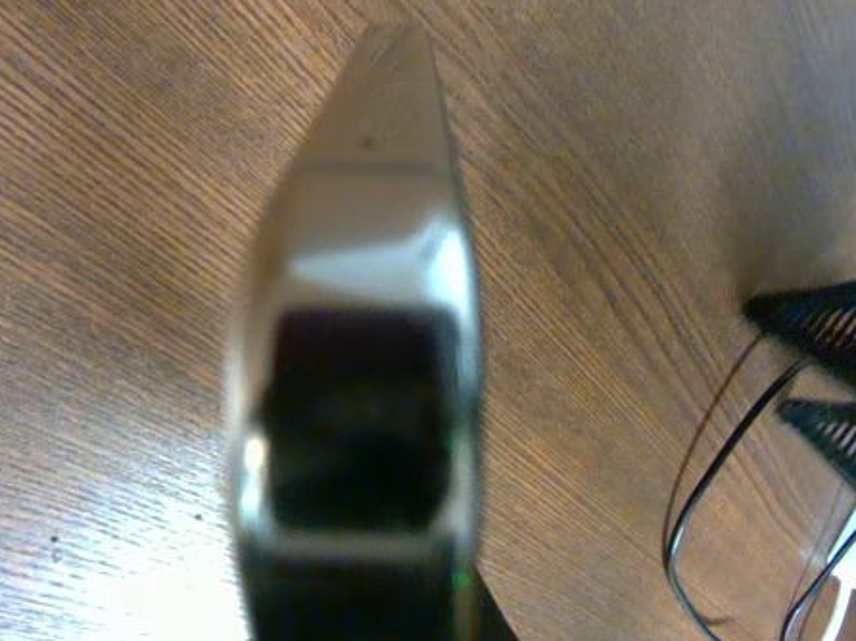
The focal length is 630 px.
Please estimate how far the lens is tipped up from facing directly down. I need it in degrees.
38
